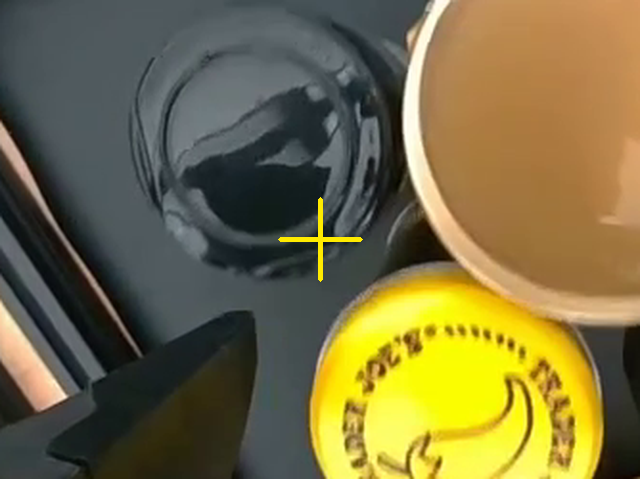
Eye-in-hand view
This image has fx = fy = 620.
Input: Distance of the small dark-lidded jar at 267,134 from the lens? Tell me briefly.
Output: The small dark-lidded jar at 267,134 sits about 9.6 centimeters away.
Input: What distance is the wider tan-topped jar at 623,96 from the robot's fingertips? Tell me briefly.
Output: Approximately 5.2 centimeters.
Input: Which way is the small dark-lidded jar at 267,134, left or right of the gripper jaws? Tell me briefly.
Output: For the small dark-lidded jar at 267,134, it's left.
